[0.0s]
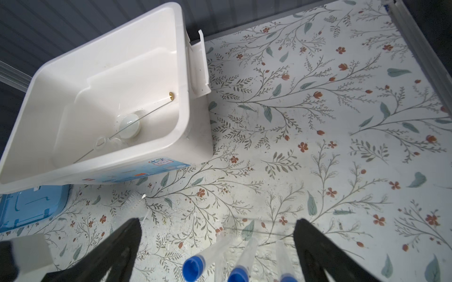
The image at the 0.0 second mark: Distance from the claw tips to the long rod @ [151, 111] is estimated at 38.2 cm.
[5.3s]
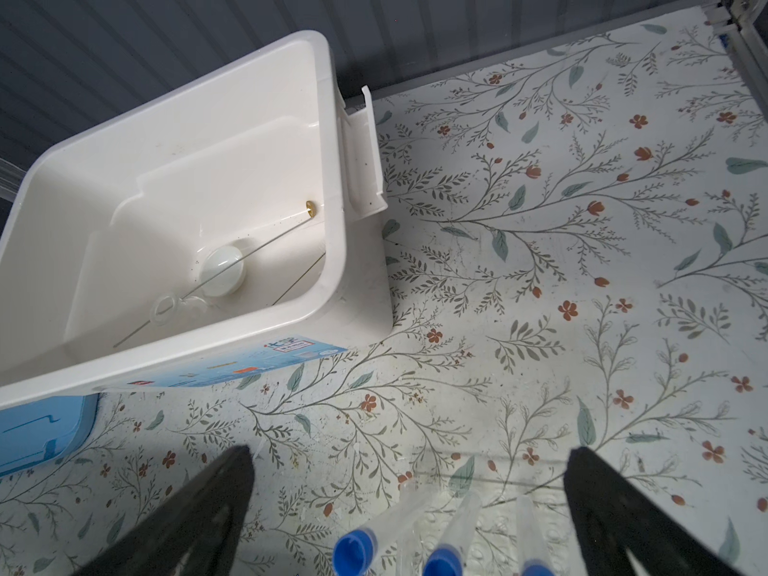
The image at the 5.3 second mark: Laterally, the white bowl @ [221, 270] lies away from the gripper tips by 23.1 cm left.
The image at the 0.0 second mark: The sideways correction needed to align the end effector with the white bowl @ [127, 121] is 22.6 cm left.
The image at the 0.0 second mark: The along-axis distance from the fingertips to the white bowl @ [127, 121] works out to 32.1 cm.
